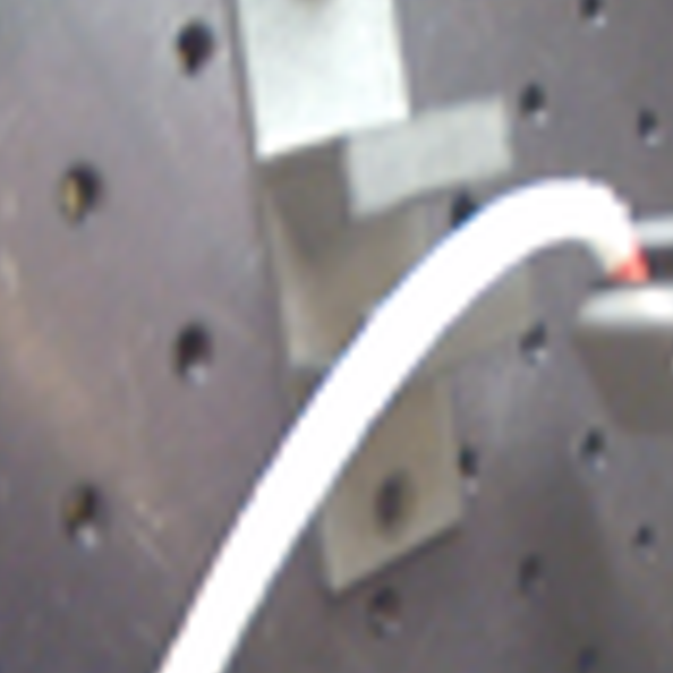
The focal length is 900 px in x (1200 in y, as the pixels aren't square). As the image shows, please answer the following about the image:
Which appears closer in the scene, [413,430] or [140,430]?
[140,430]

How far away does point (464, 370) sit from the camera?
156 millimetres

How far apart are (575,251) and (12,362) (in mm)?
106

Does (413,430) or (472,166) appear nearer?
(472,166)

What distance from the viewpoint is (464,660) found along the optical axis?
15.7 centimetres

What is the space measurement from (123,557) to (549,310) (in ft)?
0.28

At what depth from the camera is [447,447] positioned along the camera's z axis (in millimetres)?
150

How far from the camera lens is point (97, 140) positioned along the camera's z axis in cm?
12.1

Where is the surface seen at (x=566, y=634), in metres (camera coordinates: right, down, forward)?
(0.045, 0.045, 0.171)

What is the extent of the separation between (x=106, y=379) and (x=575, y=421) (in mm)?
92

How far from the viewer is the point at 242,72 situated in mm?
131

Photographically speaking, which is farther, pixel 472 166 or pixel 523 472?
pixel 523 472

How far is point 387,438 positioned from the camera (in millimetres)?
144

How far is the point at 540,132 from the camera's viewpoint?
16.4 centimetres

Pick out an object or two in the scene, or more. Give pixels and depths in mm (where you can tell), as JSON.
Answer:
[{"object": "small metal bracket", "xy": [353, 89], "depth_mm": 139}, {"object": "black board", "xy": [46, 370], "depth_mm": 118}, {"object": "white cable", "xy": [285, 489]}]

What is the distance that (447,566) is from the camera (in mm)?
154

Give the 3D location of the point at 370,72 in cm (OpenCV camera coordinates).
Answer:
(0.5, -3.2, 14.1)
